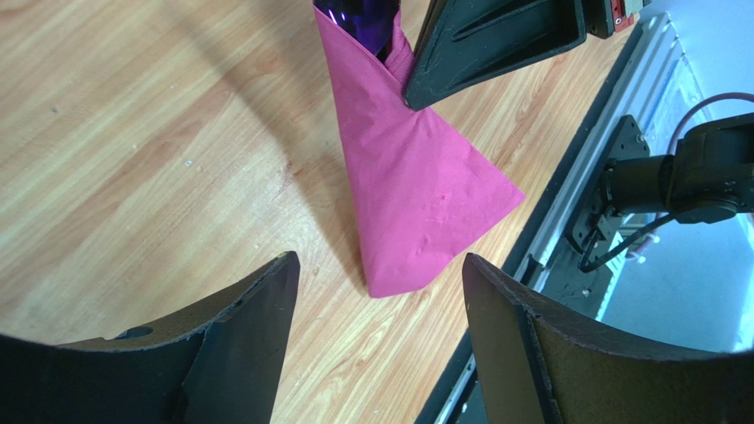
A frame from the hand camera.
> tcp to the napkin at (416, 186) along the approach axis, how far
7.6 cm
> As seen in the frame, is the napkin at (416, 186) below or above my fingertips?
Above
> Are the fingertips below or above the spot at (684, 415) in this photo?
Above
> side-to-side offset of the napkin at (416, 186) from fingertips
Right 2.0 cm
